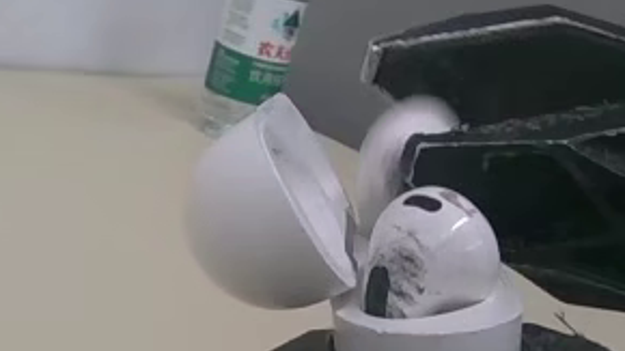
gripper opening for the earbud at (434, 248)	1.3 centimeters.
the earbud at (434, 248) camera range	8.4 centimeters.
